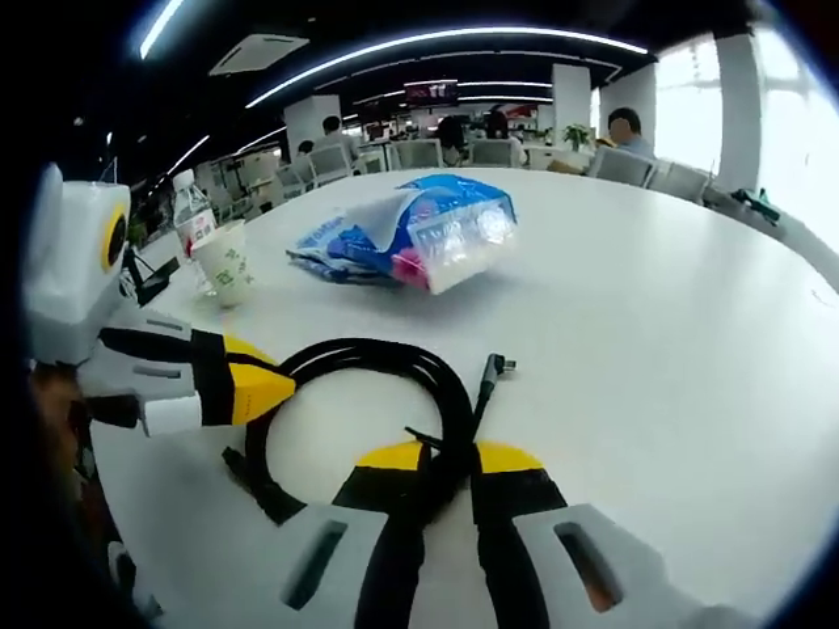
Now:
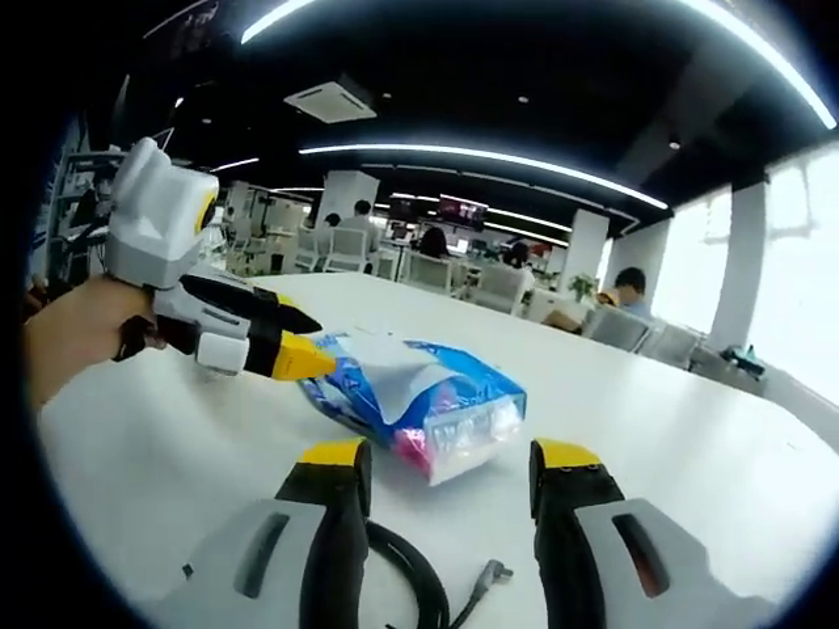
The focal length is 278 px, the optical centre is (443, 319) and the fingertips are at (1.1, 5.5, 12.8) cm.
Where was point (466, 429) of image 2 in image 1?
[453, 231]
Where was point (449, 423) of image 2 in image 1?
[433, 226]
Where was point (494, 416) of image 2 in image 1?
[481, 219]
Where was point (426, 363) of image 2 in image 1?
[409, 196]
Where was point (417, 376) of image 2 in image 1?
[401, 204]
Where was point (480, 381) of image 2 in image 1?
[458, 190]
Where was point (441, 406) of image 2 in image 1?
[422, 214]
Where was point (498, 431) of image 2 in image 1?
[491, 235]
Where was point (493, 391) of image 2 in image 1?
[472, 194]
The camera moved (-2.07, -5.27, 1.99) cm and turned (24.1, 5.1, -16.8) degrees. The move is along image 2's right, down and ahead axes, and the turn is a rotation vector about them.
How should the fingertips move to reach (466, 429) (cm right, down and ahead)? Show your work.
In image 1: (453, 231)
Lens distortion: too large to triangulate
Depth ≈ 17.9 cm
Right of the camera ≈ 1.5 cm
Down from the camera ≈ 7.5 cm
Offset = (right, down, depth) - fingertips = (1.5, 7.5, 17.9) - (1.1, 5.5, 12.8) = (0.4, 2.0, 5.1) cm
Between the fingers? no
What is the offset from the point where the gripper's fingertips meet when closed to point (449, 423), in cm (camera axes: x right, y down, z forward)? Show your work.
In image 1: (433, 226)
Lens distortion: too large to triangulate
Depth ≈ 17.3 cm
Right of the camera ≈ 0.4 cm
Down from the camera ≈ 6.8 cm
Offset = (right, down, depth) - fingertips = (0.4, 6.8, 17.3) - (1.1, 5.5, 12.8) = (-0.7, 1.3, 4.5) cm
Between the fingers? no
